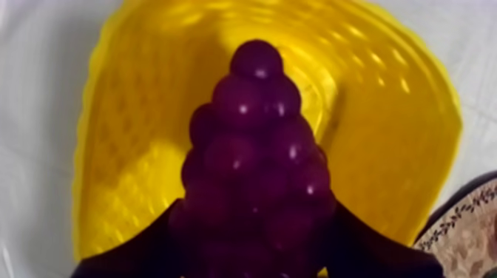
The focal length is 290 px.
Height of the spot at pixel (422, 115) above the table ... 8.5cm
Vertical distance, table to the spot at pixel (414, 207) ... 10.4cm
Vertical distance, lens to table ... 23.2cm
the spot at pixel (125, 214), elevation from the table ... 6.1cm
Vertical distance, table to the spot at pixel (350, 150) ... 2.4cm
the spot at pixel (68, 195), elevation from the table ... 0.0cm
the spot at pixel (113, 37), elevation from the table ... 10.9cm
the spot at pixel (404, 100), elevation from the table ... 6.8cm
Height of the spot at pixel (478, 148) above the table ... 0.0cm
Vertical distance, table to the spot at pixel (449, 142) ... 10.9cm
